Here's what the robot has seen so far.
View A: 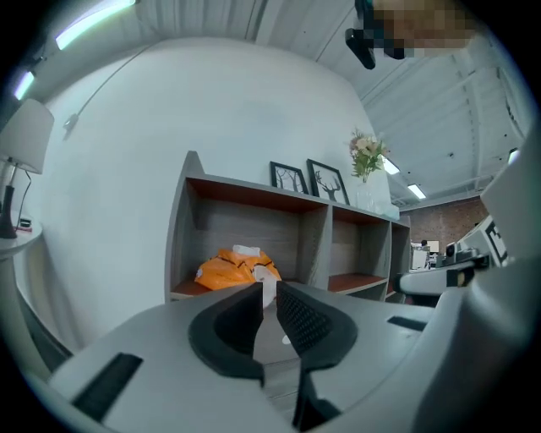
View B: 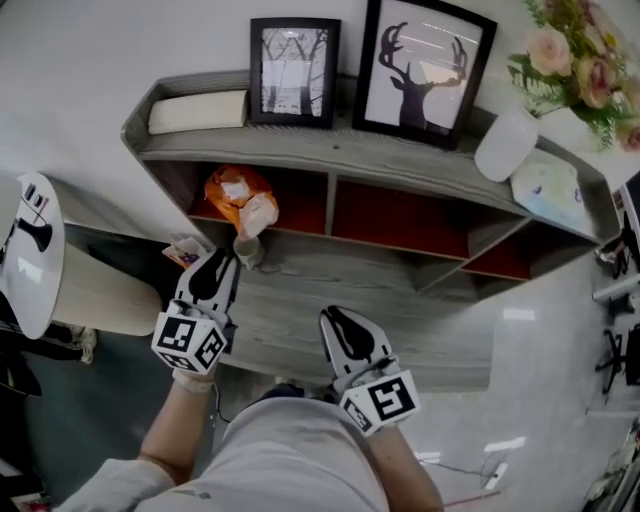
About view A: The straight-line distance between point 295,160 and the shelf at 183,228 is 40.2 cm.
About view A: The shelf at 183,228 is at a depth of 21.9 cm.
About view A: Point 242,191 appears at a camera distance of 25.4 cm.
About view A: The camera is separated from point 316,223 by 31.3 cm.
